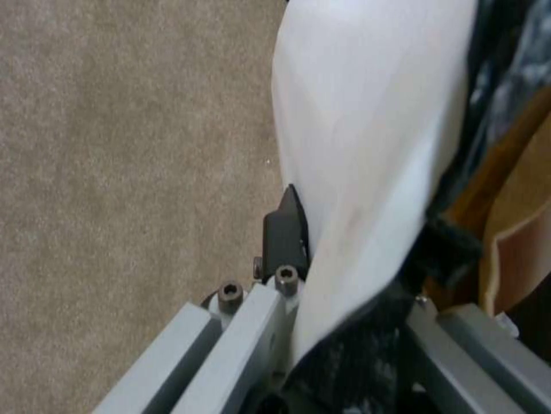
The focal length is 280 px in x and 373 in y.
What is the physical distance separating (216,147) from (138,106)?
0.419ft

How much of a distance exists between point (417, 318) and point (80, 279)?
1.311ft

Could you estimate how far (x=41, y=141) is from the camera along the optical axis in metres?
0.341

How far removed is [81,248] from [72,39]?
0.684ft

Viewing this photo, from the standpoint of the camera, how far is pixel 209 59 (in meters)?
0.486

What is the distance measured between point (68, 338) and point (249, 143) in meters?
0.346

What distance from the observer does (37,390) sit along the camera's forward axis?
321 mm

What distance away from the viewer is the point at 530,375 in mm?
67

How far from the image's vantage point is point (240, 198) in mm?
502

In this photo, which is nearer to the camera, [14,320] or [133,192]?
[14,320]

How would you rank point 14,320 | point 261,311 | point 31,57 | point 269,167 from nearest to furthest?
point 261,311
point 14,320
point 31,57
point 269,167

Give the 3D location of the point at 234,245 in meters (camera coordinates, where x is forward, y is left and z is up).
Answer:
(0.486, 0.069, -0.050)

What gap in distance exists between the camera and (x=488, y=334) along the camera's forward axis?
0.250 ft

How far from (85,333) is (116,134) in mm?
201

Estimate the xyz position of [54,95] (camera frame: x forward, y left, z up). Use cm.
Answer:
(35.2, 28.0, 10.6)

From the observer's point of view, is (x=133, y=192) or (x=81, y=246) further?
(x=133, y=192)

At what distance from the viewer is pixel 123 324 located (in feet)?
1.237

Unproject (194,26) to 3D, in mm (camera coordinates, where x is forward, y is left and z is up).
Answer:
(476, 136, 230)

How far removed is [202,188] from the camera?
460 mm

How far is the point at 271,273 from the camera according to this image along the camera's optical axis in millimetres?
101

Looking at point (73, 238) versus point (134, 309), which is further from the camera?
point (134, 309)

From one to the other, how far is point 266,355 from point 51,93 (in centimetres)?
41.5

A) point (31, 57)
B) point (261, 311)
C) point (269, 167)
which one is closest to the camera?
point (261, 311)
